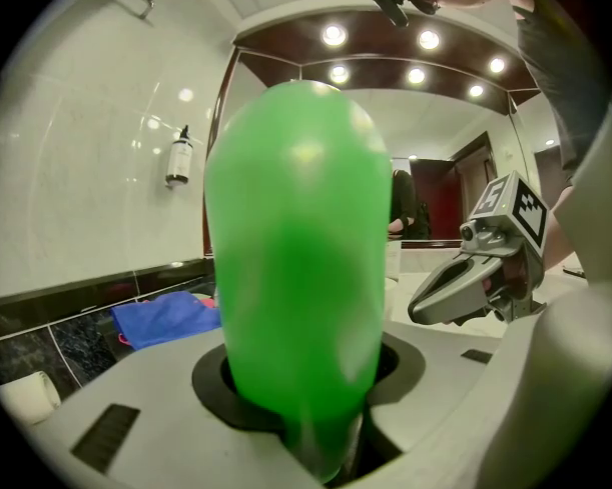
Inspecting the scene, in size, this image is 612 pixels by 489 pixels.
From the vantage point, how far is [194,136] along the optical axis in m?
0.365

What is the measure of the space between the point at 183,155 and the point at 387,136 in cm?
231.9

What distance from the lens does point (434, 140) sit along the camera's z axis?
1438mm

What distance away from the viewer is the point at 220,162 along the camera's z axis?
0.053 m

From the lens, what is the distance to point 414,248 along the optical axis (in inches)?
21.21

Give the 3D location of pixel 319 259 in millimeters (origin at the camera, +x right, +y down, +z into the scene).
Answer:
(4, 5, 51)

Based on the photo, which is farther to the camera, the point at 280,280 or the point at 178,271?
the point at 178,271

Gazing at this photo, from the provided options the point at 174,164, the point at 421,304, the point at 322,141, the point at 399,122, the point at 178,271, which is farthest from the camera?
the point at 399,122

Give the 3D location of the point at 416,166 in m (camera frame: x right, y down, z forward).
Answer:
(1.548, -1.078, 1.661)

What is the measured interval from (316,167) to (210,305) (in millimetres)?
352

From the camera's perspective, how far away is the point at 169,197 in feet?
1.074

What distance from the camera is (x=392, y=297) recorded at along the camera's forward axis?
0.189 meters

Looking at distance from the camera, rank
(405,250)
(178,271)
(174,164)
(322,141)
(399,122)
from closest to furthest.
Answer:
(322,141)
(174,164)
(178,271)
(405,250)
(399,122)

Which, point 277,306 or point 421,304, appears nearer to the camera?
point 277,306

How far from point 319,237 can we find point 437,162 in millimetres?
2697

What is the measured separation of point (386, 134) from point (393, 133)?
97 mm

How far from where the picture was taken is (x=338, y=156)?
1.95 inches

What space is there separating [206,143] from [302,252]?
0.629 m

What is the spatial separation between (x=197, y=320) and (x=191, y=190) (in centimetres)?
40.0

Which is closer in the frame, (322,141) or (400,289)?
(322,141)

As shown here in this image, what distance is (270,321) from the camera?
0.168 ft

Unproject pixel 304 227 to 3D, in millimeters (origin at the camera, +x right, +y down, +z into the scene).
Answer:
(0, -6, 49)

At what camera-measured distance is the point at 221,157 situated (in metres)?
0.053
